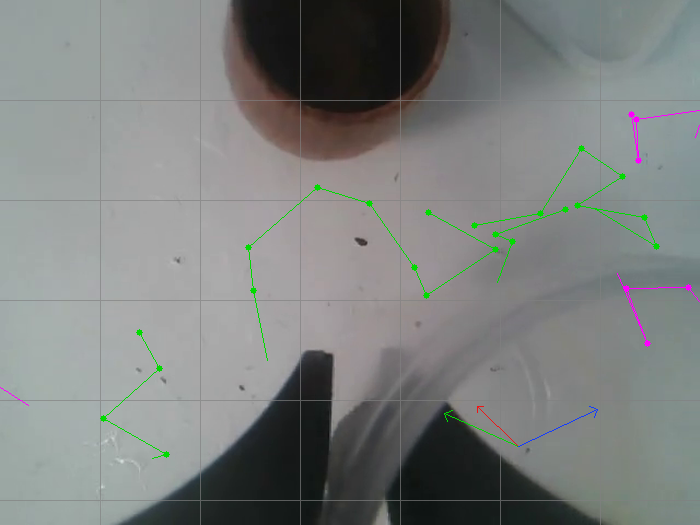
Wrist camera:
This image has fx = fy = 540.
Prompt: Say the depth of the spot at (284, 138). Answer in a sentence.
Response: It's about 0.22 m away.

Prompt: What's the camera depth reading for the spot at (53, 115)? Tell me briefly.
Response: Depth: 0.23 m.

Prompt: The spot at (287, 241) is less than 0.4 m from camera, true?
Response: Yep

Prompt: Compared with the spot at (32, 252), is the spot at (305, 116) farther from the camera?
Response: Nope

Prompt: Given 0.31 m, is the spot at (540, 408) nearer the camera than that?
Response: Yep

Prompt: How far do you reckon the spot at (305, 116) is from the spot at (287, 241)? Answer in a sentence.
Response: I get 0.08 m.

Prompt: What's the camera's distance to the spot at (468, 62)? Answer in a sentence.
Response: The depth is 0.25 m.

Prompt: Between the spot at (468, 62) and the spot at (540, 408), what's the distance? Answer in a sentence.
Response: I'd say 0.16 m.

